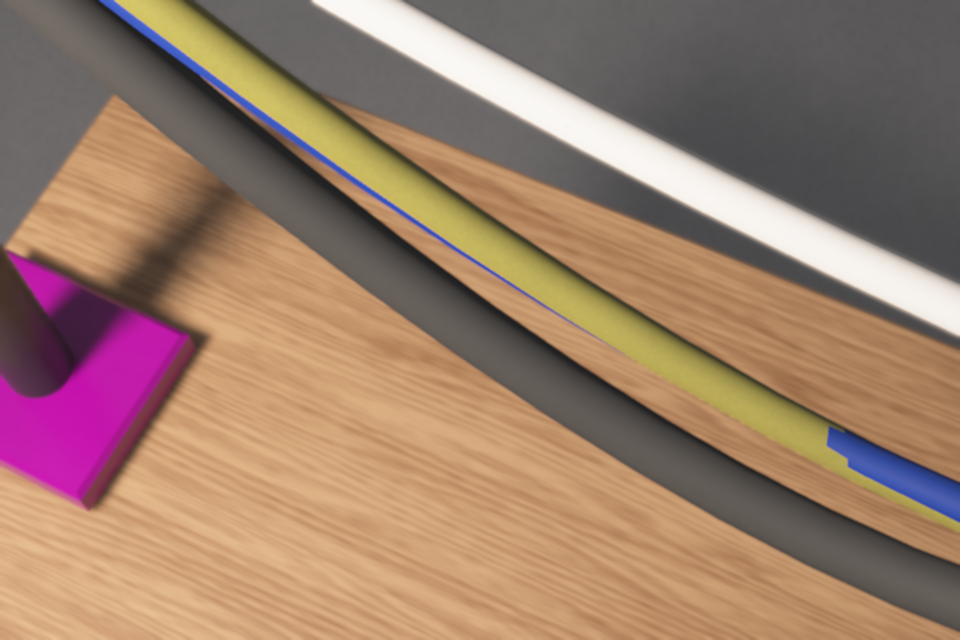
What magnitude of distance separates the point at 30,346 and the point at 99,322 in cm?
4.2

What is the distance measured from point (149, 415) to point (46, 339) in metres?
0.05

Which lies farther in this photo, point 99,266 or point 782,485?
point 99,266

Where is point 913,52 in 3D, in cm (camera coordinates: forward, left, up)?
(156.6, -48.0, 29.6)

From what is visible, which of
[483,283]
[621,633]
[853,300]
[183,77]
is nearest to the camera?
[183,77]

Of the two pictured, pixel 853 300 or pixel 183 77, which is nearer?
pixel 183 77

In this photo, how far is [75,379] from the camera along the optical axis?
1.523 ft

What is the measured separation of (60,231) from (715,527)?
0.25 meters

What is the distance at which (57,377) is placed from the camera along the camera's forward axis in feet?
1.50

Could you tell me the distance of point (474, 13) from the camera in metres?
1.60

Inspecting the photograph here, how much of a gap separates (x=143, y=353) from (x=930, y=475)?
30.1cm

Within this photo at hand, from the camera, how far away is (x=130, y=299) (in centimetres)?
49.4

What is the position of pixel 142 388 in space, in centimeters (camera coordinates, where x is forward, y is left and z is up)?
(46.2, 11.0, -2.2)

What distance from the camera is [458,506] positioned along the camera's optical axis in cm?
45.9

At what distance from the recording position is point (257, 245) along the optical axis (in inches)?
19.77

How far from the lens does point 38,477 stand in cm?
45.1

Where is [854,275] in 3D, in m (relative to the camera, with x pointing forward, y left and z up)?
(0.185, -0.049, 0.006)

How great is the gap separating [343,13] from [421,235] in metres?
0.31

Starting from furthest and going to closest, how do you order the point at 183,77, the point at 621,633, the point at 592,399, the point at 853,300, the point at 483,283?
the point at 853,300
the point at 483,283
the point at 621,633
the point at 592,399
the point at 183,77

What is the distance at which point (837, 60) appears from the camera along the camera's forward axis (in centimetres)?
156.3

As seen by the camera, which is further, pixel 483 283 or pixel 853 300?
pixel 853 300

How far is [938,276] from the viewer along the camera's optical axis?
0.602 ft

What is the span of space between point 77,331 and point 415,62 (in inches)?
44.83
